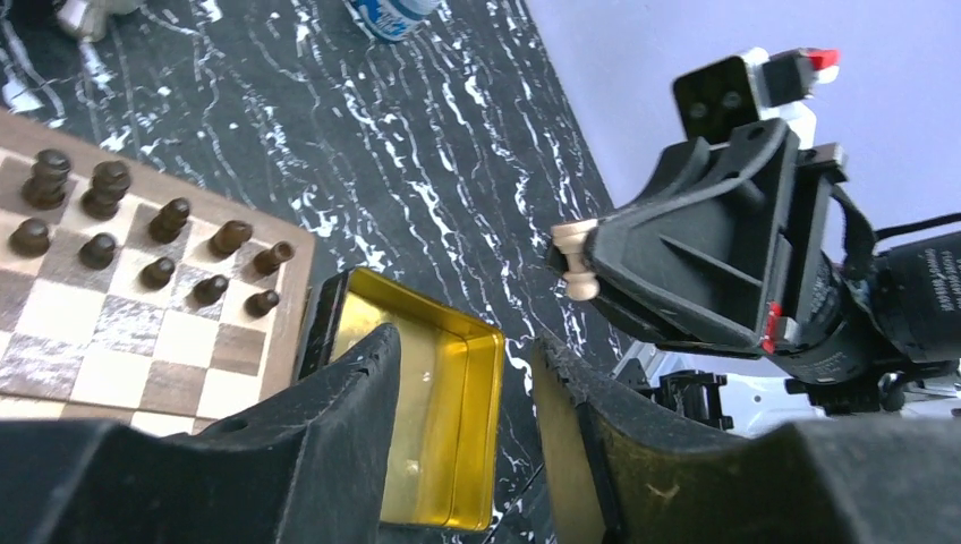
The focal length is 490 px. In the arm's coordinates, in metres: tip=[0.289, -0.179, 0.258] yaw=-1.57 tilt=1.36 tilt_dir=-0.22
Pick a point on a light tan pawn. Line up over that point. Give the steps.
Light tan pawn: at (569, 232)
Where the gripper would land: (209, 404)
Error right in the image: about 0.026 m
Error up in the image: about 0.036 m
Image right, in the arm's axes = (cos(yaw), sin(yaw)) = (cos(-1.57), sin(-1.57)) = (0.001, -1.000)
Image up, in the arm's axes = (-sin(yaw), cos(yaw)) = (1.000, 0.001)
Move = error right * image right + error up * image up = 0.026 * (0.001, -1.000) + 0.036 * (1.000, 0.001) = (0.036, -0.026) m
New position = tip + move = (0.289, -0.179) + (0.036, -0.026) = (0.325, -0.205) m
Length of the move = sqrt(0.036^2 + (-0.026)^2) = 0.044 m
Already lined up (within 0.02 m)? 0.044 >= 0.02, so no
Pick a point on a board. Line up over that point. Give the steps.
Board: at (149, 359)
Where the gripper would land: (209, 404)
Error right in the image: about -0.037 m
Error up in the image: about 0.021 m
Image right, in the arm's axes = (cos(yaw), sin(yaw)) = (cos(-1.57), sin(-1.57)) = (0.001, -1.000)
Image up, in the arm's axes = (-sin(yaw), cos(yaw)) = (1.000, 0.001)
Move = error right * image right + error up * image up = -0.037 * (0.001, -1.000) + 0.021 * (1.000, 0.001) = (0.021, 0.037) m
New position = tip + move = (0.289, -0.179) + (0.021, 0.037) = (0.310, -0.142) m
Length of the move = sqrt(0.021^2 + 0.037^2) = 0.043 m
Already lined up (within 0.02 m)? 0.043 >= 0.02, so no
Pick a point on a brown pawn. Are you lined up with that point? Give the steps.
Brown pawn: at (271, 257)
Where the gripper would land: (209, 404)
Error right in the image: about 0.014 m
Error up in the image: about 0.093 m
Image right, in the arm's axes = (cos(yaw), sin(yaw)) = (cos(-1.57), sin(-1.57)) = (0.001, -1.000)
Image up, in the arm's axes = (-sin(yaw), cos(yaw)) = (1.000, 0.001)
Move = error right * image right + error up * image up = 0.014 * (0.001, -1.000) + 0.093 * (1.000, 0.001) = (0.093, -0.014) m
New position = tip + move = (0.289, -0.179) + (0.093, -0.014) = (0.382, -0.193) m
Length of the move = sqrt(0.093^2 + (-0.014)^2) = 0.094 m
Lined up (within 0.02 m)? 0.094 >= 0.02, so no
